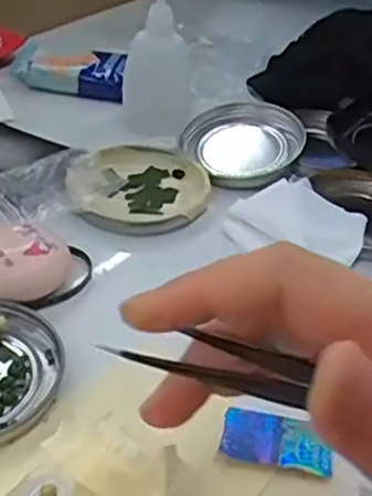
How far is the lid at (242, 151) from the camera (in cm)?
46.0
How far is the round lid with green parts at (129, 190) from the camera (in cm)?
42.0
